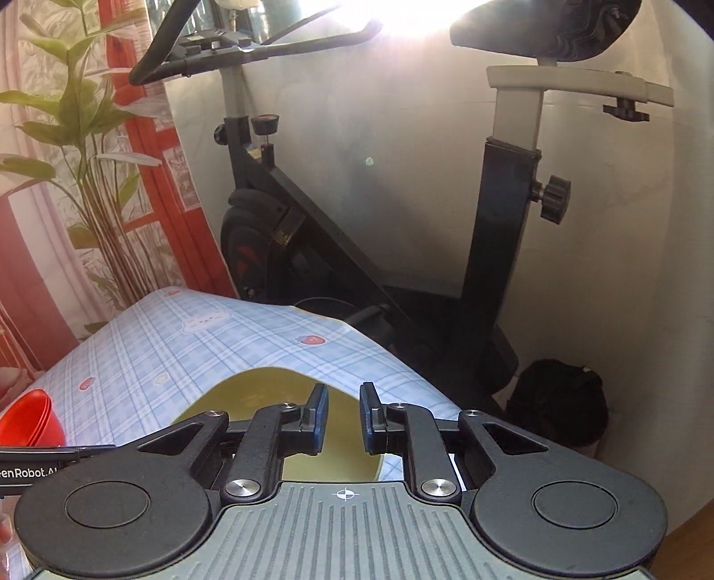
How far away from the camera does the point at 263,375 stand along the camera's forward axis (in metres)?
0.22

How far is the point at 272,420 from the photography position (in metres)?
0.09

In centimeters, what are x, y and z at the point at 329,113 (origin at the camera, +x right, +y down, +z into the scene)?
(-3.7, -52.7, 77.2)

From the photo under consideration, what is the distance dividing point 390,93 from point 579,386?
0.79 metres

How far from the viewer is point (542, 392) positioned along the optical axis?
2.106 ft

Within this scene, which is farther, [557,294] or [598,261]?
[557,294]

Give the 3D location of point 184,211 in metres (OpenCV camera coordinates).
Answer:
(-0.336, -0.213, 0.628)

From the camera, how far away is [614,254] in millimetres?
474

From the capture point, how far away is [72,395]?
11.89 inches

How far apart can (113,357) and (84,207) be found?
0.35 meters

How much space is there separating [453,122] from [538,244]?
0.31m

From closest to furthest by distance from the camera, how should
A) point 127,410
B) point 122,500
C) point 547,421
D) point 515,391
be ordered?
point 122,500 < point 127,410 < point 547,421 < point 515,391

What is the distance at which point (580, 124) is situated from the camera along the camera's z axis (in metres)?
0.41

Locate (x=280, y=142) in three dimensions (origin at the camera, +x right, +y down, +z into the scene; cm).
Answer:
(-19.7, -53.1, 94.2)

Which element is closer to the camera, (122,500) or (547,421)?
(122,500)

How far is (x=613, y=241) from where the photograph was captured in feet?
1.53

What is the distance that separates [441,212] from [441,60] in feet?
1.16

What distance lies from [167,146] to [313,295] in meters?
0.46

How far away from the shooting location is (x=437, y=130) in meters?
0.62

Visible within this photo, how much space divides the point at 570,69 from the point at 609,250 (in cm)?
42.7

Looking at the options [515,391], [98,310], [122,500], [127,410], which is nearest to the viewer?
[122,500]

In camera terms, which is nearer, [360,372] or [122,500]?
[122,500]

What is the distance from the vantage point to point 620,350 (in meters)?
0.54
